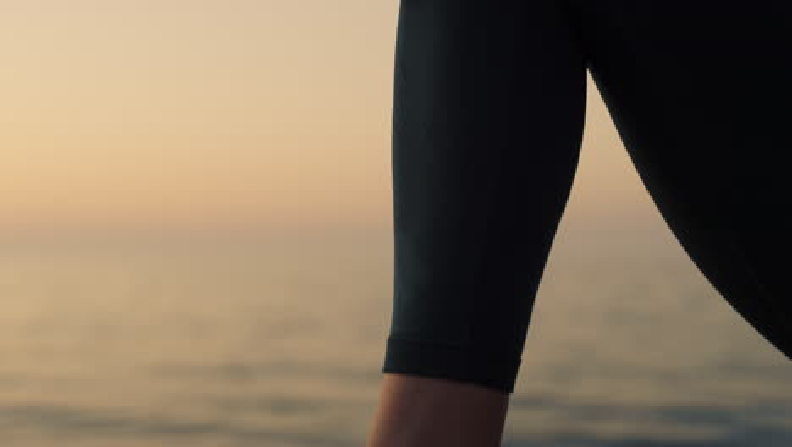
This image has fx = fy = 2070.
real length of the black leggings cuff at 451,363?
Judging from the image, the black leggings cuff at 451,363 is about 3.3 in long.
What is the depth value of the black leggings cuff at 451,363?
The camera sees the black leggings cuff at 451,363 at a depth of 50.9 in.
